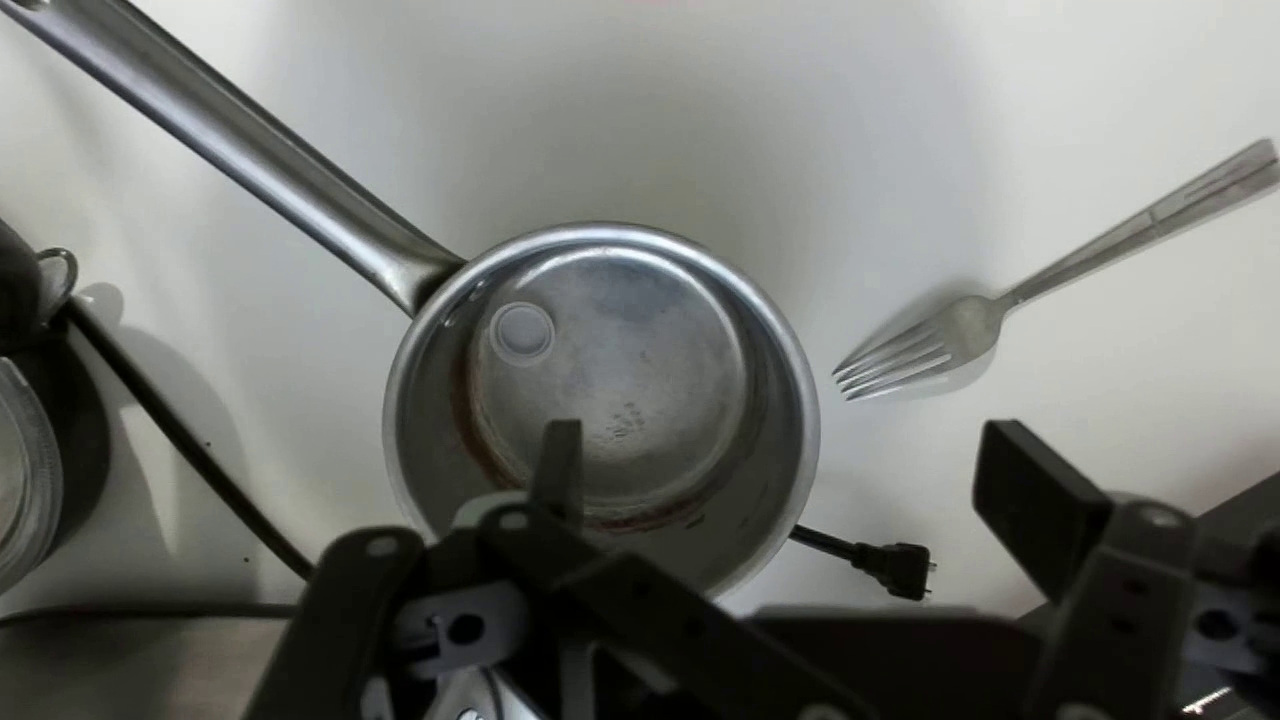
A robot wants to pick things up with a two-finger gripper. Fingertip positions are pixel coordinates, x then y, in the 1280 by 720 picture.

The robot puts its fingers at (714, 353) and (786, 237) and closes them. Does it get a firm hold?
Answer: Yes

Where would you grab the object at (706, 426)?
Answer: [[393, 314], [606, 403]]

